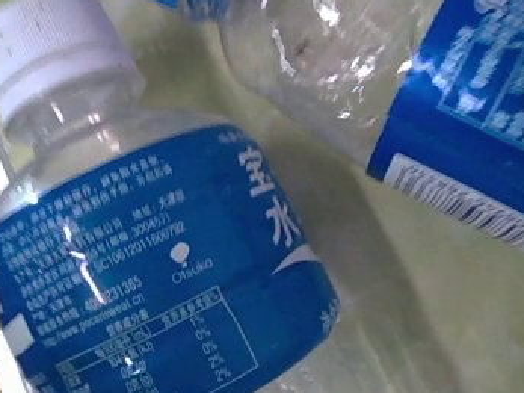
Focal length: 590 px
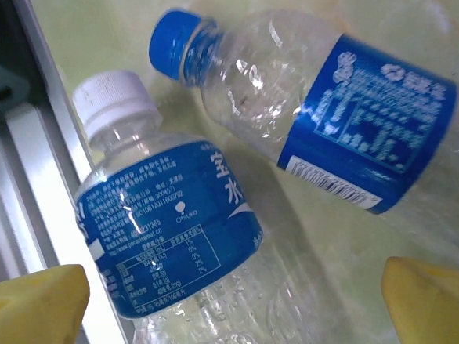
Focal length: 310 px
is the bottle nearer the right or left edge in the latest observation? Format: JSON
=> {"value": "right"}
